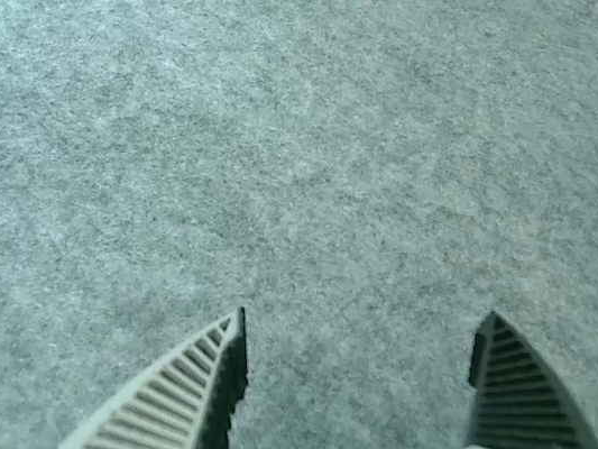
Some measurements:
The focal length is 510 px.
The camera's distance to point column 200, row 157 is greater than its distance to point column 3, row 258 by 0.030 m.
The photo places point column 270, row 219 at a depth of 0.178 m.
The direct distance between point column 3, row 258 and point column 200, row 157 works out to 0.069 m.
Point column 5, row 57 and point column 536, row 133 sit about 0.212 m from each other.
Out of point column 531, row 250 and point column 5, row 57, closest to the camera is point column 5, row 57.
